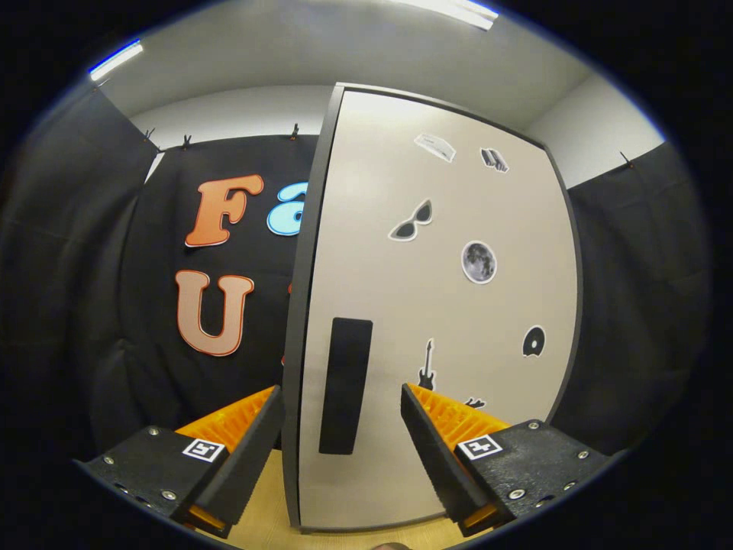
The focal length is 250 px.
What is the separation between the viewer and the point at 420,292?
0.664 ft

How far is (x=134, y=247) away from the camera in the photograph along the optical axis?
0.594 metres

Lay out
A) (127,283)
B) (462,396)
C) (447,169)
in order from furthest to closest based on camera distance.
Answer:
(127,283)
(447,169)
(462,396)

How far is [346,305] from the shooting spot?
0.626 ft

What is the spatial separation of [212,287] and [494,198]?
70.4 cm

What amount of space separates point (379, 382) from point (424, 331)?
6.0 cm

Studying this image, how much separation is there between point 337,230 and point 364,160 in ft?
0.291

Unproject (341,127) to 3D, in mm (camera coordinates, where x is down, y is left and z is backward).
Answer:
(-181, 22, -222)

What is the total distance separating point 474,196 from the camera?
0.229 metres

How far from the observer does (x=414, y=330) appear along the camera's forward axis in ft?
0.645

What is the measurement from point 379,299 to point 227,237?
0.643 meters

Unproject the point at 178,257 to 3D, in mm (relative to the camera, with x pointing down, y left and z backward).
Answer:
(-71, 591, -628)

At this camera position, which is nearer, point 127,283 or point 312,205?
point 312,205

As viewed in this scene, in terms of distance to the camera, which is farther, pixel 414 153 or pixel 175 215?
pixel 175 215

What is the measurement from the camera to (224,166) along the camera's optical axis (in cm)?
73.5

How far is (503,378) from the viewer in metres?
0.205

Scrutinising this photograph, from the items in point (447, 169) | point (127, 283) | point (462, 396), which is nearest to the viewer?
point (462, 396)

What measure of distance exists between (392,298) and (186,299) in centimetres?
68.8

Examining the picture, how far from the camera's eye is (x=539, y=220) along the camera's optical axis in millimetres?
245

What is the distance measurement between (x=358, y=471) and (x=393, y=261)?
229 mm

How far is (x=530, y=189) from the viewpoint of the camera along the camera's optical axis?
0.252 m

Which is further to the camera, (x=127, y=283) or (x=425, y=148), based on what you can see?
(x=127, y=283)

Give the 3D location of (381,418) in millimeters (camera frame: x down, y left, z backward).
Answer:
(138, -16, -179)
